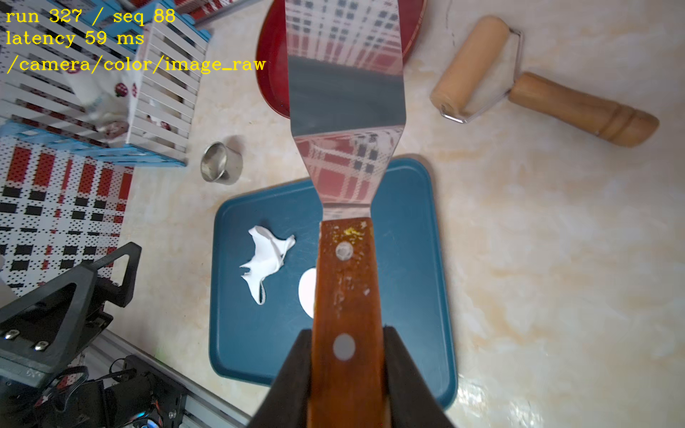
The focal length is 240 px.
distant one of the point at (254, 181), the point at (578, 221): The point at (254, 181)
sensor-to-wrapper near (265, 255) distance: 14.9 inches
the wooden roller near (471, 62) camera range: 10.4 inches
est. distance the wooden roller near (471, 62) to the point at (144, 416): 28.2 inches
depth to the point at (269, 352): 14.0 inches
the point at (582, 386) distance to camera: 8.5 inches
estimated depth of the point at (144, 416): 16.7 inches
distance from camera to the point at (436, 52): 12.6 inches
